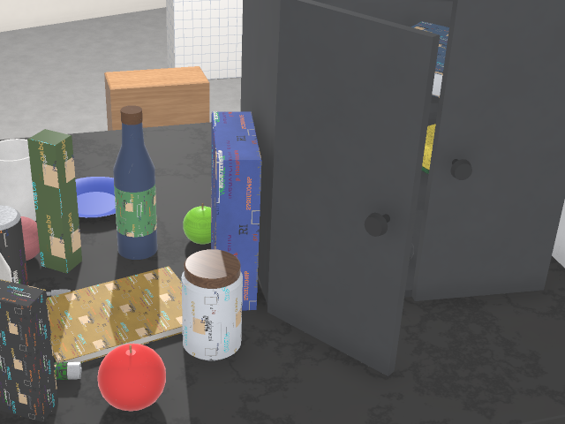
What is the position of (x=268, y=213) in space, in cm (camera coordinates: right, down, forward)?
(-1.8, 0.2, 117.4)

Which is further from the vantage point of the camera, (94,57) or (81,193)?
(94,57)

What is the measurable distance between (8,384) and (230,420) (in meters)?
0.258

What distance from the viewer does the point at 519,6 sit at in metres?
1.054

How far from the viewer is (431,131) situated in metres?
1.293

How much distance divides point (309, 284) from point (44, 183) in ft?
1.300

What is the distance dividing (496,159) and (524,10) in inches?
7.90

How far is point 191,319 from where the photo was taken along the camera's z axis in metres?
1.090

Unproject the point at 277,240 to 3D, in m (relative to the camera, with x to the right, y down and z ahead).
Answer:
(-0.006, 0.038, 1.144)

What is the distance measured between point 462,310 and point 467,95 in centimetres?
31.8

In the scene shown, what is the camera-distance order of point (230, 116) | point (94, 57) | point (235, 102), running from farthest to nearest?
point (94, 57) > point (235, 102) > point (230, 116)

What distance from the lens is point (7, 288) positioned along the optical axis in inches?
37.71

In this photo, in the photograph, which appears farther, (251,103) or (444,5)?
(444,5)

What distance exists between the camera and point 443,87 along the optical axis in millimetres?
1094

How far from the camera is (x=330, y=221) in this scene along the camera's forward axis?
1.070m

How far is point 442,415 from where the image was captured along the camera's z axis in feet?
3.445

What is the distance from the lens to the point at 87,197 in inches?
57.81

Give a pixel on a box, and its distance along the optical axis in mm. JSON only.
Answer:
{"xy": [56, 200], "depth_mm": 1218}
